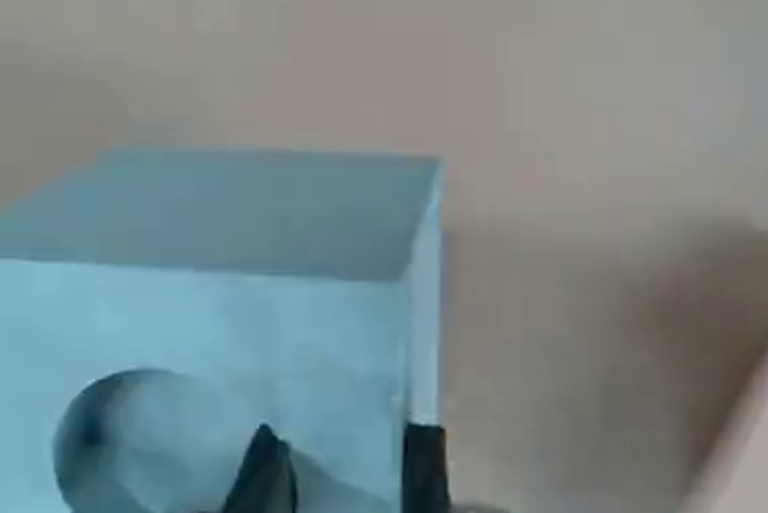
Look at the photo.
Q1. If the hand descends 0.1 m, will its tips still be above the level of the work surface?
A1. yes

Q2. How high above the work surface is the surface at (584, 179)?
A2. Its height is 0.000 m.

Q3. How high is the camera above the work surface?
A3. It's 0.414 m up.

